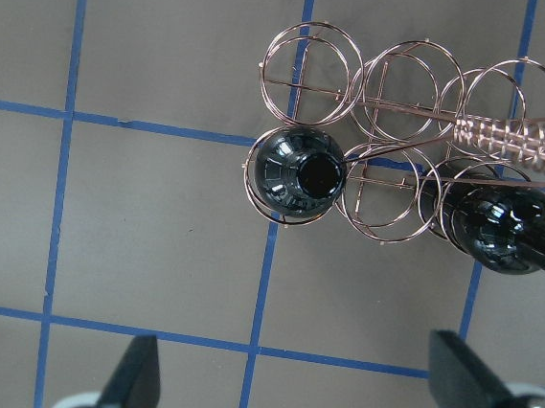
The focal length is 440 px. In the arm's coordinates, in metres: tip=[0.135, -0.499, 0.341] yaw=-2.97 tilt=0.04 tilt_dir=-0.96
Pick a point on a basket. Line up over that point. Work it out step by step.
Basket: pixel (405, 104)
Spot straight below the gripper: (274, 212)
Error right in the image ≈ 0.146 m
Error up in the image ≈ 0.118 m
Image right, in the arm's axes = (cos(yaw), sin(yaw)) = (cos(-2.97), sin(-2.97)) = (-0.985, -0.171)
Image up, in the arm's axes = (-sin(yaw), cos(yaw)) = (0.171, -0.985)
Move = error right × image right + error up × image up = 0.146 × (-0.985, -0.171) + 0.118 × (0.171, -0.985) = (-0.124, -0.141) m
Target = tip + move = (0.135, -0.499) + (-0.124, -0.141) = (0.011, -0.640) m
Length of the move = √((-0.124)² + (-0.141)²) = 0.188 m
Lined up before the move (within 0.02 m)? 0.188 ≥ 0.02, so no
